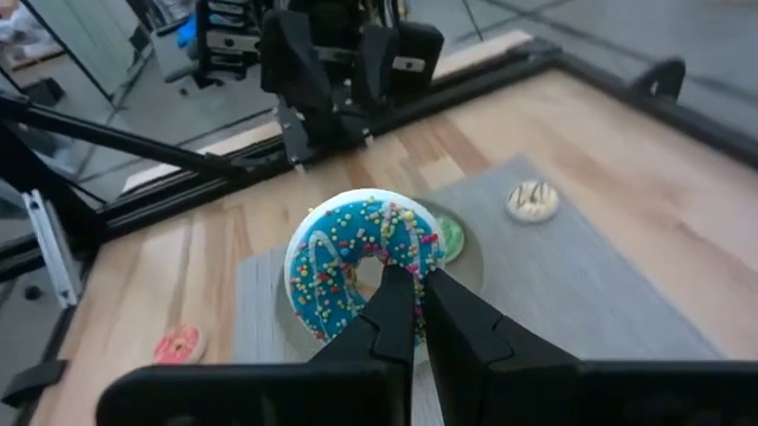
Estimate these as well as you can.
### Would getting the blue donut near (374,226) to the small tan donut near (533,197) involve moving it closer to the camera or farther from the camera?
Farther

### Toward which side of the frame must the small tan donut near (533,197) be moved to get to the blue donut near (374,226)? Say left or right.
Left

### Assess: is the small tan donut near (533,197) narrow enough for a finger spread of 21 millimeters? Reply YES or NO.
NO

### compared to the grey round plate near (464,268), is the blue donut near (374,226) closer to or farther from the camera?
Closer

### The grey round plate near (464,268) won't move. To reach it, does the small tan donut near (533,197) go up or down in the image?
Down

